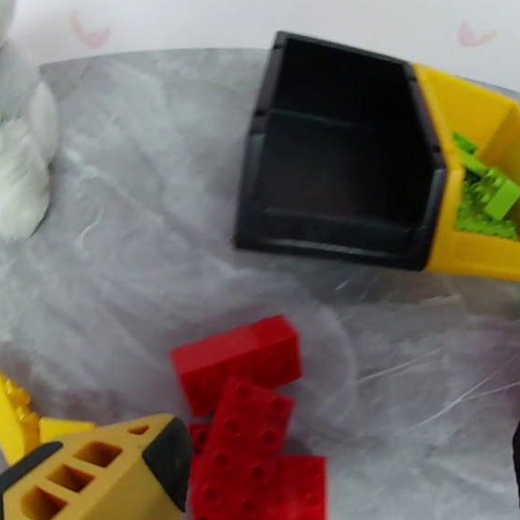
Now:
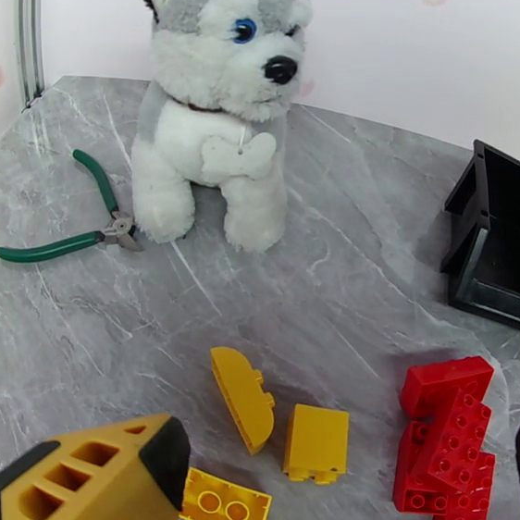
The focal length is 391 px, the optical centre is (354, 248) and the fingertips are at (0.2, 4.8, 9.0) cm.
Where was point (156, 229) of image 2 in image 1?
out of view
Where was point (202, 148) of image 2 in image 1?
out of view
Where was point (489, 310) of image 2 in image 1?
[294, 244]
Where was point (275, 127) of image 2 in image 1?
out of view
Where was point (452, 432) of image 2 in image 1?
[217, 445]
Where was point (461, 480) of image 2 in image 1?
[241, 513]
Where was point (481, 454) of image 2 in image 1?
[287, 465]
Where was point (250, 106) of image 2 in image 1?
out of view
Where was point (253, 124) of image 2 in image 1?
out of view
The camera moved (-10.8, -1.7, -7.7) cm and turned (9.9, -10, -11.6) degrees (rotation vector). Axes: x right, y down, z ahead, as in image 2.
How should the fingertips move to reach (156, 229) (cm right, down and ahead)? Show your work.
Same point in image 1: out of view, so can't triangulate
Depth ~ 26.8 cm
Right of the camera ~ -15.1 cm
Down from the camera ~ -1.4 cm
From the fingertips = (right, down, depth) - fingertips = (-15.1, -1.4, 26.8) - (0.2, 4.8, 9.0) = (-15.3, -6.2, 17.8) cm
Between the fingers? no
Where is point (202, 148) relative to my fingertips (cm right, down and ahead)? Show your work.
Same point in image 1: out of view, so can't triangulate
Depth ~ 23.3 cm
Right of the camera ~ -9.9 cm
Down from the camera ~ -6.5 cm
From the fingertips = (right, down, depth) - fingertips = (-9.9, -6.5, 23.3) - (0.2, 4.8, 9.0) = (-10.1, -11.3, 14.3) cm
Between the fingers? no
